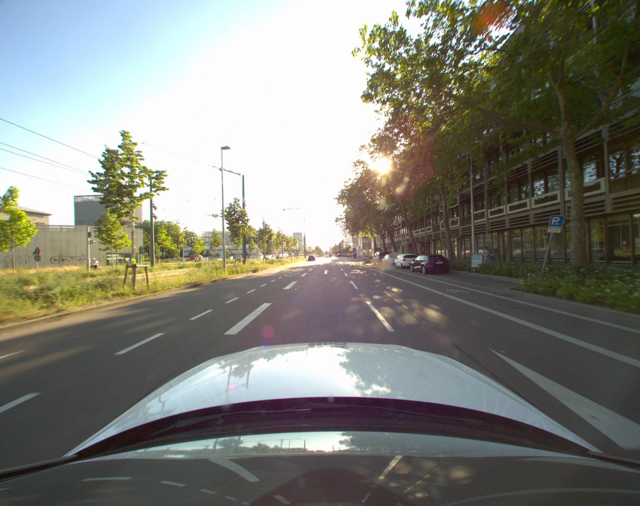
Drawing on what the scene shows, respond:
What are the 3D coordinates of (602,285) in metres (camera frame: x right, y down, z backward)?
(7.90, 0.96, -6.81)

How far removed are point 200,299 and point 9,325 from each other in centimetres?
395

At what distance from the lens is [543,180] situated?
19.8 meters

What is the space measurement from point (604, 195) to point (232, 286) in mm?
21079

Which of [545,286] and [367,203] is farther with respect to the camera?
[367,203]

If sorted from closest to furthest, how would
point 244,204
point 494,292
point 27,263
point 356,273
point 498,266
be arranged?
1. point 494,292
2. point 498,266
3. point 356,273
4. point 244,204
5. point 27,263

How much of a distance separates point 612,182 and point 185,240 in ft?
127

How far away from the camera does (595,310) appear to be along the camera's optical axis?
6.28 m

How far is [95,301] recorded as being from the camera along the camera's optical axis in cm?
718

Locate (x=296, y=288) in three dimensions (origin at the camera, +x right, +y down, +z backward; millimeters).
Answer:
(-1224, 1593, -10449)

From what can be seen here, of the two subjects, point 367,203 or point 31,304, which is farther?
point 367,203

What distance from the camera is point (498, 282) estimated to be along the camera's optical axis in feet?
39.1

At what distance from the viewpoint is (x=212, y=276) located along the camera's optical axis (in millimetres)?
14570

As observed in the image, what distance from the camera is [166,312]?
20.4 ft

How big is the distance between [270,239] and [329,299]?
23142 mm

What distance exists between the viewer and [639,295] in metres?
5.86

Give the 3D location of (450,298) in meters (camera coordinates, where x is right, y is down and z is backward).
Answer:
(4.22, 1.55, -7.99)

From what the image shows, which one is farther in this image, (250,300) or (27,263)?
(27,263)

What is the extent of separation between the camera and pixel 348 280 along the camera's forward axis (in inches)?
532

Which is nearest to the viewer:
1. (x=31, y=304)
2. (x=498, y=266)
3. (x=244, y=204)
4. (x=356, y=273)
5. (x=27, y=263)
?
(x=31, y=304)

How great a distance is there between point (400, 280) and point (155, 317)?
38.0ft

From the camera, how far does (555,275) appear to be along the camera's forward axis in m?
8.98

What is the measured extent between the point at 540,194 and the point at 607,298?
15.4 m
